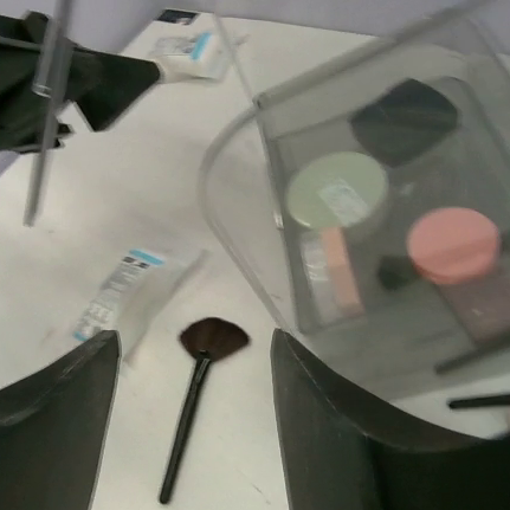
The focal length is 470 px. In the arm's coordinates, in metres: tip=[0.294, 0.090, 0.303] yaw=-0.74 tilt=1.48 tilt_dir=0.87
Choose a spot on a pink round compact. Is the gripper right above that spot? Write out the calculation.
Pink round compact: at (454, 241)
Where the gripper would land: (339, 497)
Gap right in the image ≈ 0.115 m
Gap up in the image ≈ 0.128 m
Image right, in the arm's axes = (cos(yaw), sin(yaw)) = (cos(-0.74), sin(-0.74)) = (0.738, -0.674)
Image up, in the arm's axes = (-sin(yaw), cos(yaw)) = (0.674, 0.738)
Move = gap right × image right + gap up × image up = 0.115 × (0.738, -0.674) + 0.128 × (0.674, 0.738) = (0.171, 0.017) m
Target = tip + move = (0.294, 0.090) + (0.171, 0.017) = (0.465, 0.107) m
Length of the move = √(0.171² + 0.017²) = 0.172 m
Lined up (within 0.02 m)? 0.172 ≥ 0.02, so no
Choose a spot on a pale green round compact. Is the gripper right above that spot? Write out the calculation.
Pale green round compact: at (341, 189)
Where the gripper would land: (339, 497)
Gap right in the image ≈ 0.051 m
Gap up in the image ≈ 0.189 m
Image right, in the arm's axes = (cos(yaw), sin(yaw)) = (cos(-0.74), sin(-0.74)) = (0.738, -0.674)
Image up, in the arm's axes = (-sin(yaw), cos(yaw)) = (0.674, 0.738)
Move = gap right × image right + gap up × image up = 0.051 × (0.738, -0.674) + 0.189 × (0.674, 0.738) = (0.165, 0.105) m
Target = tip + move = (0.294, 0.090) + (0.165, 0.105) = (0.459, 0.195) m
Length of the move = √(0.165² + 0.105²) = 0.196 m
Lined up (within 0.02 m)? 0.196 ≥ 0.02, so no
